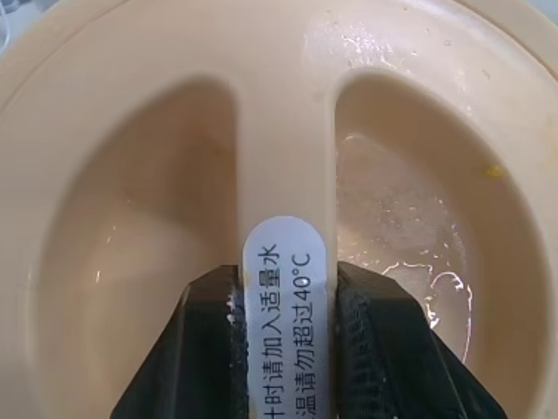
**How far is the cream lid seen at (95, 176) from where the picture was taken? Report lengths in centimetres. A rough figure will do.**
That's 11 centimetres.

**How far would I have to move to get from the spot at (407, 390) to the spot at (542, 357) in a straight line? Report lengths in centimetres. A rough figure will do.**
It comes to 5 centimetres.

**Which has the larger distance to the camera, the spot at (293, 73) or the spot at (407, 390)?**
The spot at (293, 73), I'd say.

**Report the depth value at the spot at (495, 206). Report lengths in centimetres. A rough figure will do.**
11 centimetres from the camera.

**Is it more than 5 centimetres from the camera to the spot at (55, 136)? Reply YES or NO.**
YES

